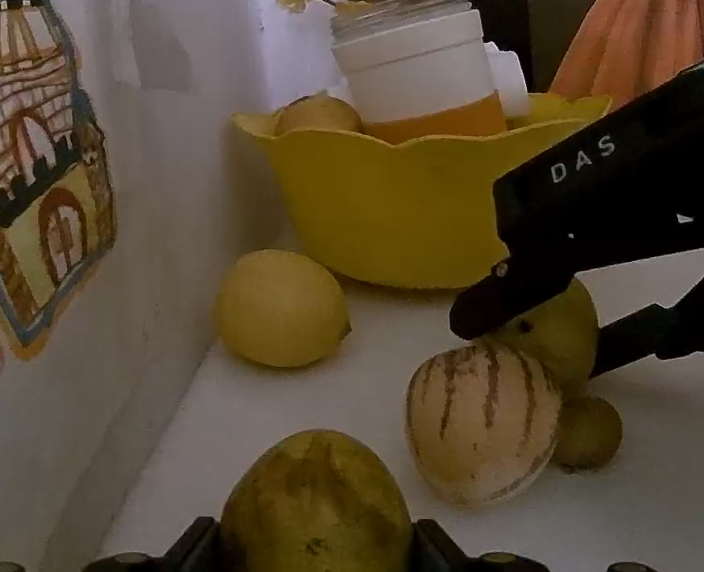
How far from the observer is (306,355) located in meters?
0.261

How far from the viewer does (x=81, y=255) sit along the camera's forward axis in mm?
173

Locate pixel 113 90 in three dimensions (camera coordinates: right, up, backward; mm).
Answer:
(-86, 76, -202)

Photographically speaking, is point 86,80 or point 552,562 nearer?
point 552,562

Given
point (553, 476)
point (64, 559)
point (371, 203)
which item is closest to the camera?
point (64, 559)

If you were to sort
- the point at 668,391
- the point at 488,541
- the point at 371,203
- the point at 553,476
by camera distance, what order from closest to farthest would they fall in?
the point at 488,541
the point at 553,476
the point at 668,391
the point at 371,203

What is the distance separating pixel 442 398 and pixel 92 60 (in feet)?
0.541

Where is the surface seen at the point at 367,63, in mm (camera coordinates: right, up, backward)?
(9, 115, -293)

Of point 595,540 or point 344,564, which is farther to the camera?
point 595,540

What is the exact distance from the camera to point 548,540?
0.555 ft

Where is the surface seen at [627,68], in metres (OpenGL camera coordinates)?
(0.311, 0.257, -0.599)

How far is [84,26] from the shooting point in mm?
181

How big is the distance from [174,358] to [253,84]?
0.208 metres

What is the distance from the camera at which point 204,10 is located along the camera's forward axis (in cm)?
30.0

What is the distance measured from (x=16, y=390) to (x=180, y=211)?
140mm

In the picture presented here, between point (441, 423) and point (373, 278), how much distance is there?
0.152m

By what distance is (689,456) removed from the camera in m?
0.197

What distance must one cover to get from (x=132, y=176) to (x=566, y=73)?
552 mm

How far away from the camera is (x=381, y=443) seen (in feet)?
0.721

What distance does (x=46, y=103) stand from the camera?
0.159 metres

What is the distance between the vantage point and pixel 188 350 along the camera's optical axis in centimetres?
26.3

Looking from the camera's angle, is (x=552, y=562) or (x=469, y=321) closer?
(x=552, y=562)

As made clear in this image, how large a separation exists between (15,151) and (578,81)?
0.617 meters
